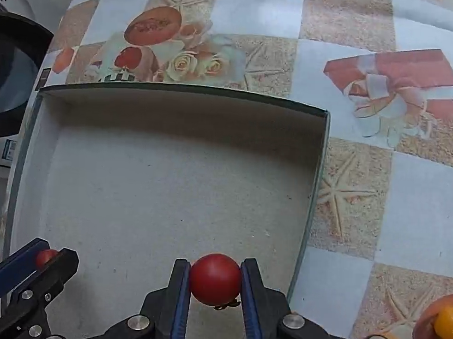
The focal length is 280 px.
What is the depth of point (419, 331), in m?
0.121
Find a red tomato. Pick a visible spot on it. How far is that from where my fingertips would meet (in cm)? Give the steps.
Where the fingertips would meet: pixel (216, 275), depth ≈ 12.9 cm
Red tomato: pixel (214, 274), depth ≈ 10.8 cm
Ahead = object depth - fingertip depth = 10.8 - 12.9 = -2.1 cm
Right of the fingertips ≈ -0.1 cm
Down from the fingertips ≈ -0.7 cm
Distance = √(ahead² + right² + down²) = √((-2.1)² + (-0.1)² + (-0.7)²) = 2.2 cm
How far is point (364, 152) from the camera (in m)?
0.142
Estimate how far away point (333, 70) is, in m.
0.150
